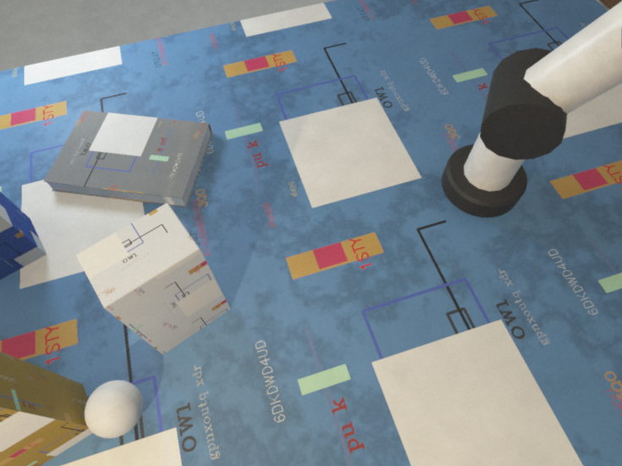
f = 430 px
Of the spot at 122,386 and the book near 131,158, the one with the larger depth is the book near 131,158.
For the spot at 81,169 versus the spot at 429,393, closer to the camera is the spot at 429,393.
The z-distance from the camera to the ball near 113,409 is 43 cm.
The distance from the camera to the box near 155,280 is 38 cm.
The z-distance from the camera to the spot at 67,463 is 46 cm.
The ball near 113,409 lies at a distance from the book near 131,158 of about 35 cm.
